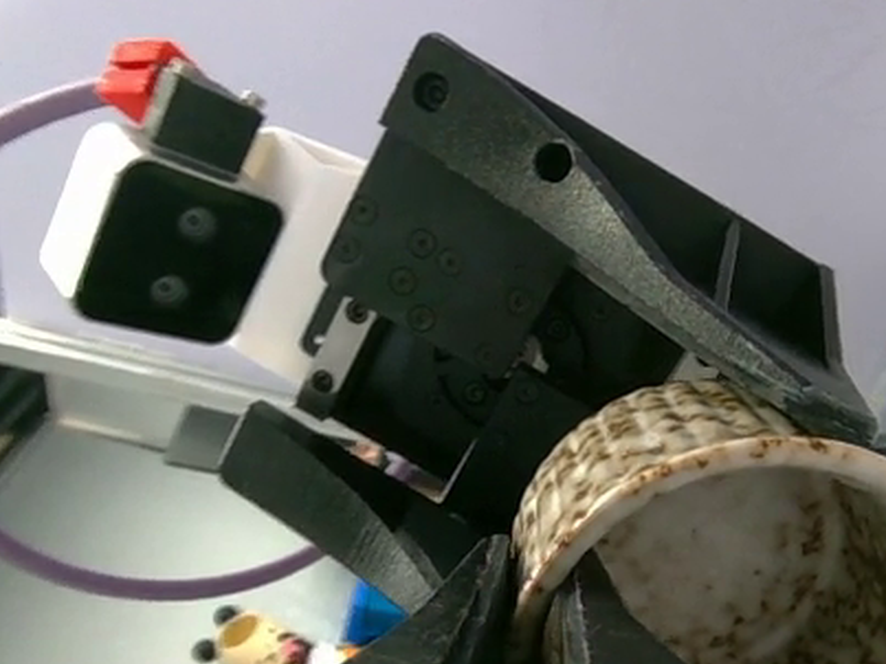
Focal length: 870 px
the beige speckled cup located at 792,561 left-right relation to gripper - Right
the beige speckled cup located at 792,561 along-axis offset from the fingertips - 0.5 centimetres
